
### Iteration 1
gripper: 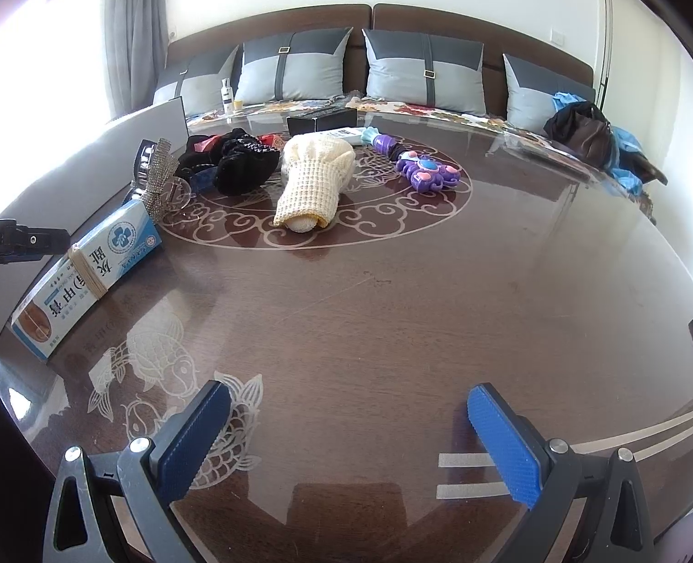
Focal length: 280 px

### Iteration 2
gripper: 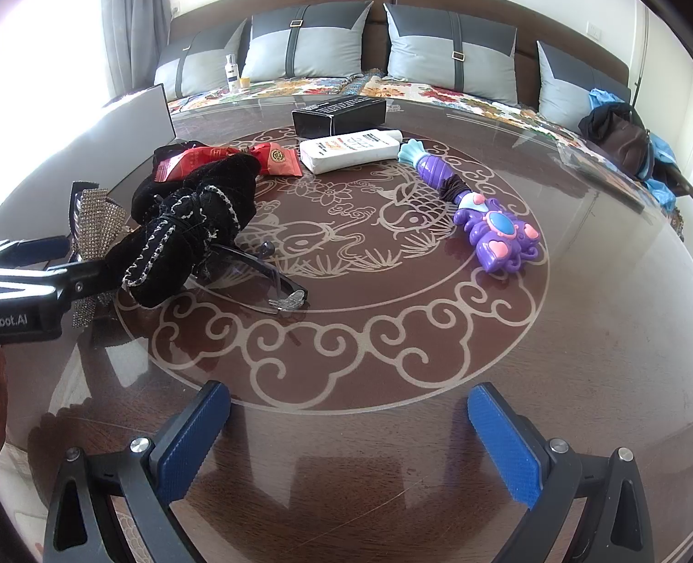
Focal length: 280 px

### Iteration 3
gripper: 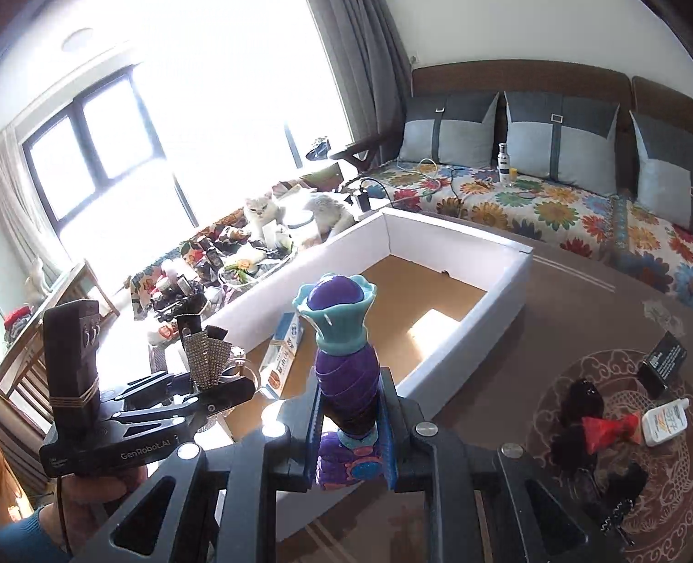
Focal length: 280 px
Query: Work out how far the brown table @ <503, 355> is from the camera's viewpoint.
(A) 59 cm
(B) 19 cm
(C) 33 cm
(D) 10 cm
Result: C
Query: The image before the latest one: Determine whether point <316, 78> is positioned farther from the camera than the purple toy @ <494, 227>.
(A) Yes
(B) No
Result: A
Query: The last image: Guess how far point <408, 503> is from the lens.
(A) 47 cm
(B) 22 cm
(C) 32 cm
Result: B
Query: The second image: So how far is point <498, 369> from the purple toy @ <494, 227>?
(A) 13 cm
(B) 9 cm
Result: B
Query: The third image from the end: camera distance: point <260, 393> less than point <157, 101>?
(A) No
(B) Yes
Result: B
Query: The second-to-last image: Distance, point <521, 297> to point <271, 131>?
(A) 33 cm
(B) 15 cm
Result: A
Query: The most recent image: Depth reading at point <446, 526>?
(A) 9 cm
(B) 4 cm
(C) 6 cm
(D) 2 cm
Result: B
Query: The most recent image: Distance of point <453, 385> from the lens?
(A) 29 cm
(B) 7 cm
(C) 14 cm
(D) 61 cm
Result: A
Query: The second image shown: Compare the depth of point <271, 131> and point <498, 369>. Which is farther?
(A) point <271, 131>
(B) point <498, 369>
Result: A
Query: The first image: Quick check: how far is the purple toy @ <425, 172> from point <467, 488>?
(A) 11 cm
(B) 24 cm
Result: B
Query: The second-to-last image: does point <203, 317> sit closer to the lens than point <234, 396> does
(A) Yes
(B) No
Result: B
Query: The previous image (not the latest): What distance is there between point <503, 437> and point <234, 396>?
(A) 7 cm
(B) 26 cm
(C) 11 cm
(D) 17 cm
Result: C
